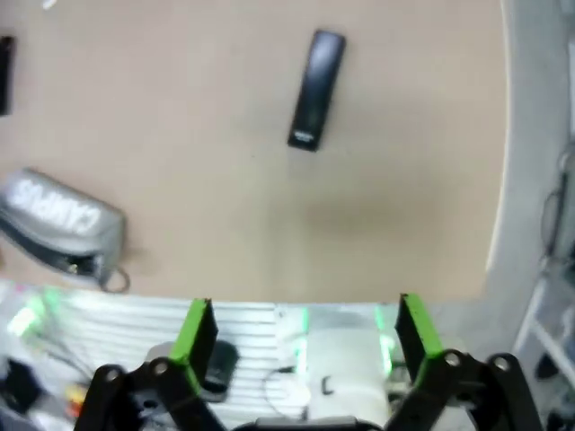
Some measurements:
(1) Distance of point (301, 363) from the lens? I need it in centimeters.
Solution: 51.9 cm
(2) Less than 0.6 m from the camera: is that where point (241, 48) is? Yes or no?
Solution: yes
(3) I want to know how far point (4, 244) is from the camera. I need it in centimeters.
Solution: 41.5 cm
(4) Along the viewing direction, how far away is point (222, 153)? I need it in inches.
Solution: 13.4 in
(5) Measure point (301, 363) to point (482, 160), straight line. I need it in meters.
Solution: 0.416 m
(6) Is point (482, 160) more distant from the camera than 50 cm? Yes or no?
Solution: no
